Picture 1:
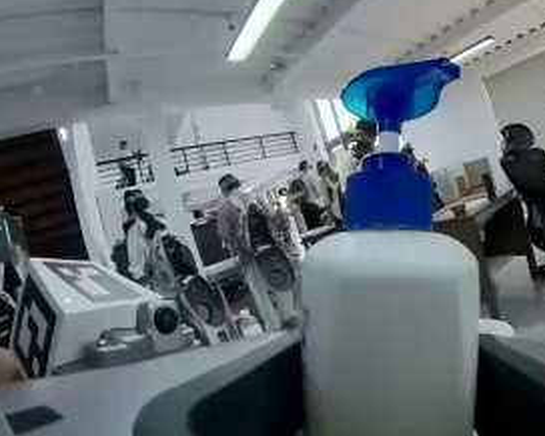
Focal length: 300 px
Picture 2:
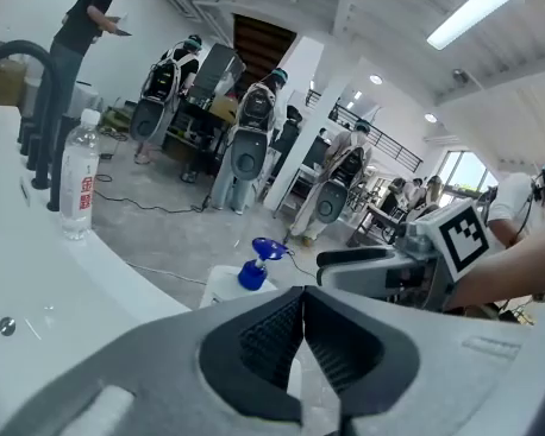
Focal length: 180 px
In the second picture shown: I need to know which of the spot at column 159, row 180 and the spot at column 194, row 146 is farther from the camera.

I'd go with the spot at column 194, row 146.

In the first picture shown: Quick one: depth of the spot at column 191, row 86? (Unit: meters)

I'd estimate 3.58m.

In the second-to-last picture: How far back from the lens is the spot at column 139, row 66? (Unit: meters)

3.03m from the camera.

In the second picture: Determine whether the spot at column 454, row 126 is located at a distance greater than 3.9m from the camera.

no

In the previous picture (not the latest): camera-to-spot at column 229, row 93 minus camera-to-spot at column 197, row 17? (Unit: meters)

Roughly 1.33m.

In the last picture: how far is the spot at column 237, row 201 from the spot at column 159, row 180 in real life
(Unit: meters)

Around 0.89m, point to point.

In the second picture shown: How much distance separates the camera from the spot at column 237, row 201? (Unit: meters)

I'd say 2.01m.

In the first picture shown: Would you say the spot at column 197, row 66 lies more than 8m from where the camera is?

no

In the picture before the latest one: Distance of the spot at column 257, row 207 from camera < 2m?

no

